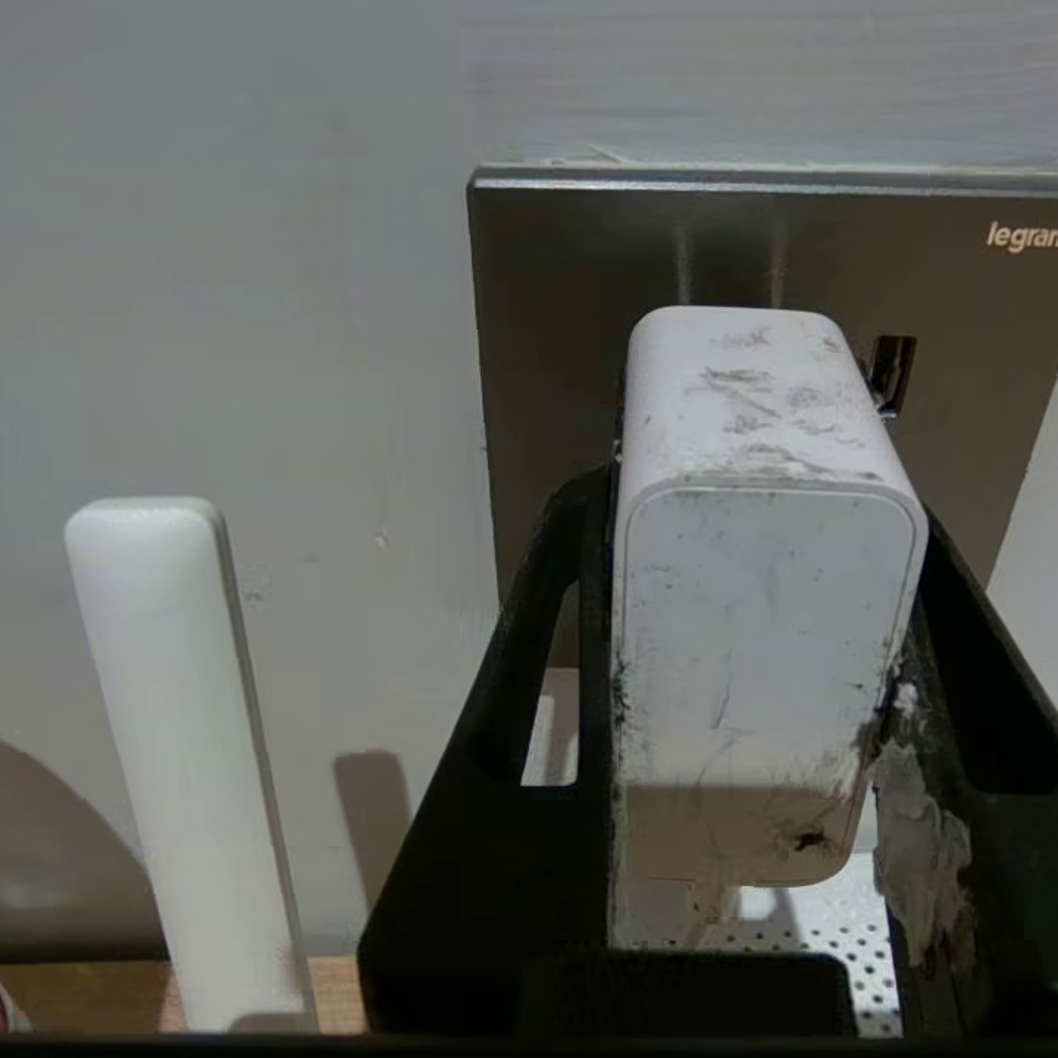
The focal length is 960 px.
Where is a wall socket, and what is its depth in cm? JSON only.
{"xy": [789, 293], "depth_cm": 13.1}
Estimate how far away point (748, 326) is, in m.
0.117
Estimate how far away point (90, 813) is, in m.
0.210
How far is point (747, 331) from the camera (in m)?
0.116
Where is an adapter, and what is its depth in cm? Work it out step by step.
Location: (760, 588)
Opposite edges: (613, 596), (911, 603)
Span in pixels = sqrt((911 - 613)**2 + (603 - 596)**2) = 298 px
Real span ~ 2.9 cm
Depth = focal length * real span / span in pixels = 960 * 2.9 / 298 = 9.3 cm
